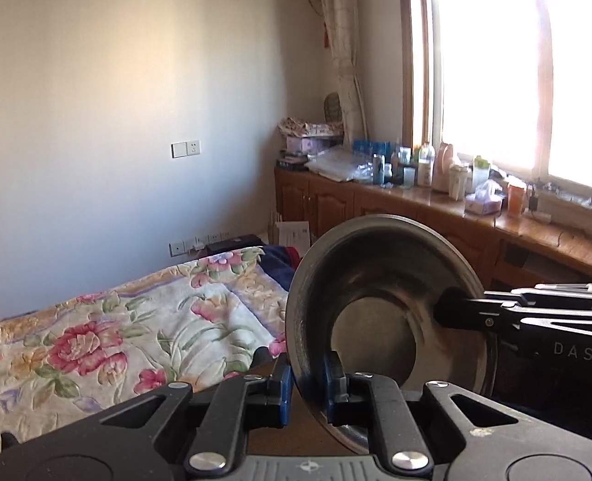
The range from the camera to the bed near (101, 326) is 95.7 cm.
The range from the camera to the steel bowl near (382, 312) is 19.9 cm.
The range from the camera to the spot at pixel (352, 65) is 180.1 cm.
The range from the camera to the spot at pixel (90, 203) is 164.3 cm.
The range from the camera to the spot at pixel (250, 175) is 214.2 cm.
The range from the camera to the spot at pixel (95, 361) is 80.0 cm.
